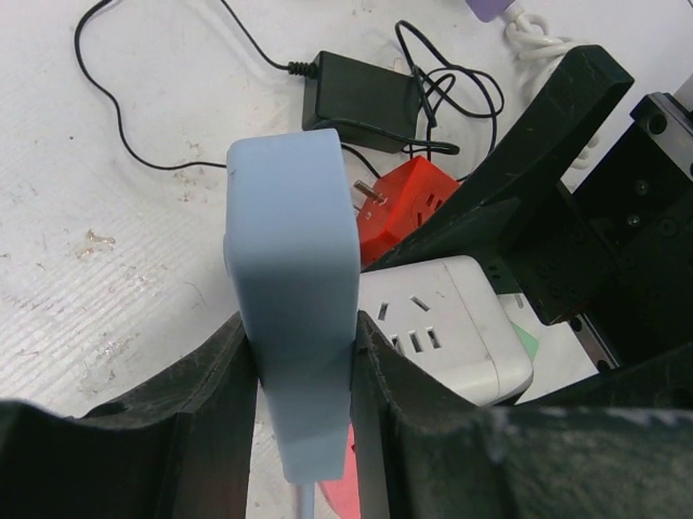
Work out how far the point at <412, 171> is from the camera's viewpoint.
about 27.4 cm
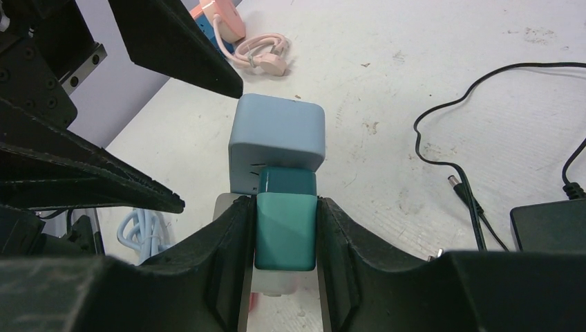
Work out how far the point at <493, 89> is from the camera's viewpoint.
about 25.6 cm
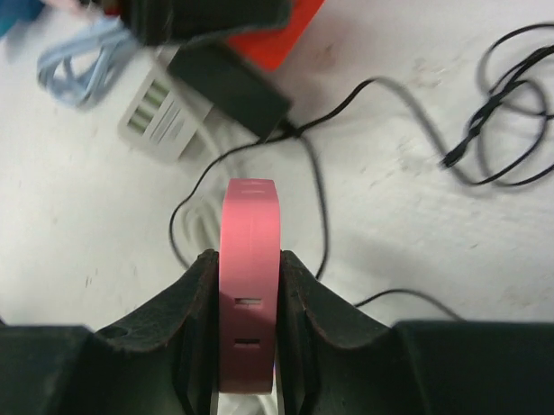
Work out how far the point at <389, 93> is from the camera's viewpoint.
about 23.7 cm
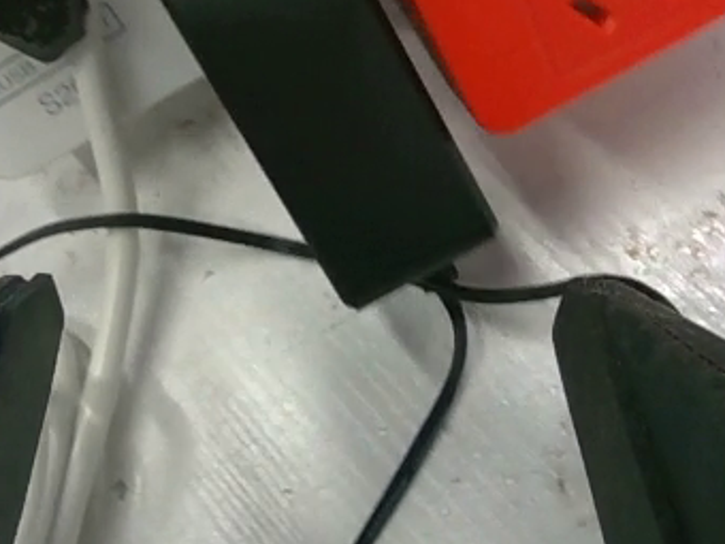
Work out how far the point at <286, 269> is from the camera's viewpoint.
about 20.8 cm
